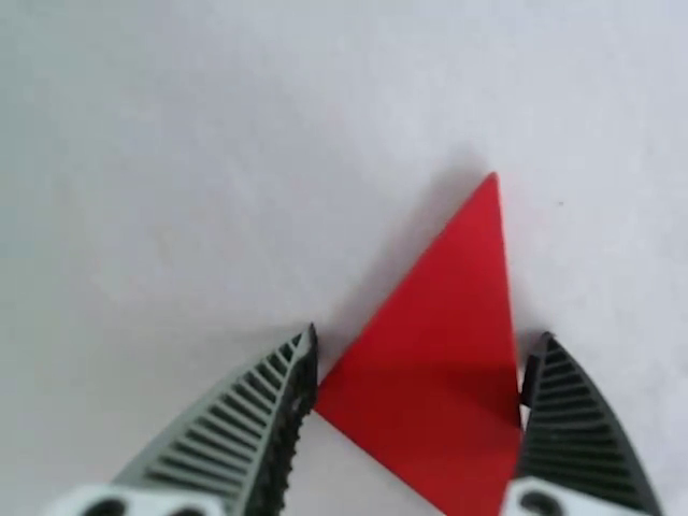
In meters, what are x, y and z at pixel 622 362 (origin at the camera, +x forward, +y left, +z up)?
(0.122, -0.070, -0.026)

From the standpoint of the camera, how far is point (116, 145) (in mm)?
106

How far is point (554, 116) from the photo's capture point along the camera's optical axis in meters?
0.102

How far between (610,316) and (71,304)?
13.2 centimetres

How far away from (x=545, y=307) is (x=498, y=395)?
0.078 feet

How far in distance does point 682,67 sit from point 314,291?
0.297 ft

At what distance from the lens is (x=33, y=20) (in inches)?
3.85

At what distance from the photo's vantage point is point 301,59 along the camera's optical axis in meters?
0.099

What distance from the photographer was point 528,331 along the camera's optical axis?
12.0cm

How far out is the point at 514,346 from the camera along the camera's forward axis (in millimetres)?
114

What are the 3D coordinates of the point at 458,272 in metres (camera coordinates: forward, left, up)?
(0.109, -0.026, -0.003)

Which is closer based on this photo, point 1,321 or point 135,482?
point 135,482

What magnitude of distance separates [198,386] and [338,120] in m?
0.077

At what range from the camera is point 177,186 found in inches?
4.29

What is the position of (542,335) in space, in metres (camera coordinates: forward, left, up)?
(0.118, -0.048, -0.019)

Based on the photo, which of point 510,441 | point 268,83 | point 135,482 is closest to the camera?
point 135,482

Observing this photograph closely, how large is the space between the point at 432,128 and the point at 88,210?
0.260 feet

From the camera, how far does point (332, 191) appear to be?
0.356 feet

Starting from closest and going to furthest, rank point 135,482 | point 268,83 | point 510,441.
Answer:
1. point 135,482
2. point 268,83
3. point 510,441

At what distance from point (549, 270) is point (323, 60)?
7.0 cm

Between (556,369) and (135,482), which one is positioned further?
(556,369)

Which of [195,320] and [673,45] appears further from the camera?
[195,320]

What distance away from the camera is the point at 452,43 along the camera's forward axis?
97 millimetres
